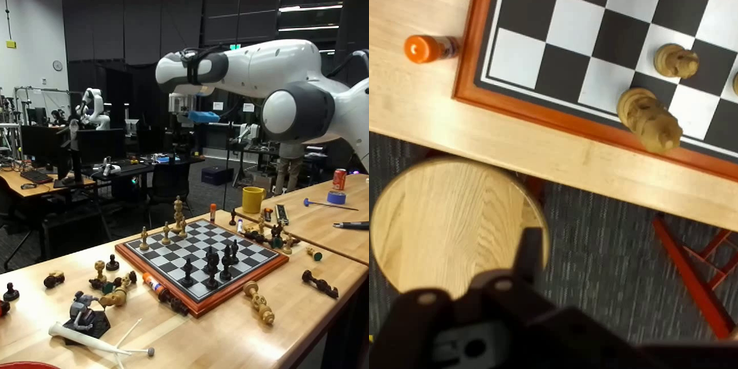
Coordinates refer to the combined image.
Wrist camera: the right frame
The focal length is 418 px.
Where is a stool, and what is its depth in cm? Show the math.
Location: (457, 221)
Edges: (370, 245), (540, 206)
Size in pixels = √((540 − 370)² + (245 − 206)²) = 174 px
Actual size ≈ 32.6 cm
Depth = focal length × actual size / size in pixels = 418 × 32.6 / 174 = 78.3 cm
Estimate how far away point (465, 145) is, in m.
0.40
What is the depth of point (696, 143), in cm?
38.1
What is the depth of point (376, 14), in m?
0.36
